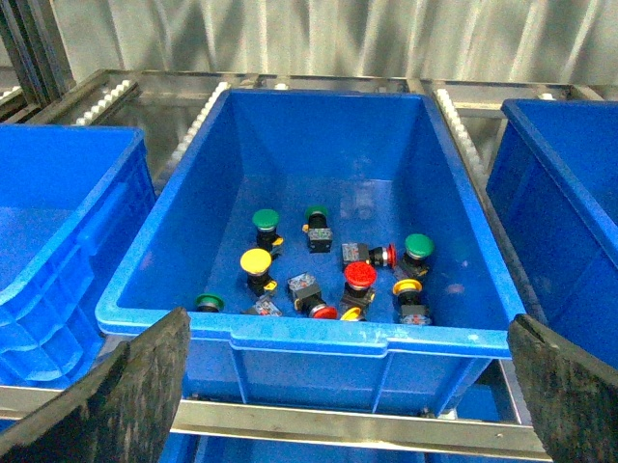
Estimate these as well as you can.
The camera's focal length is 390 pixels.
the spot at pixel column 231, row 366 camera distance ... 35.8 cm.
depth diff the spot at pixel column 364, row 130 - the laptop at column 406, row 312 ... Not visible.
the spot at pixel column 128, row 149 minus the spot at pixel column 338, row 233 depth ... -12.0 cm.
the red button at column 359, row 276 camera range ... 48.8 cm.
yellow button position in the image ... column 256, row 261
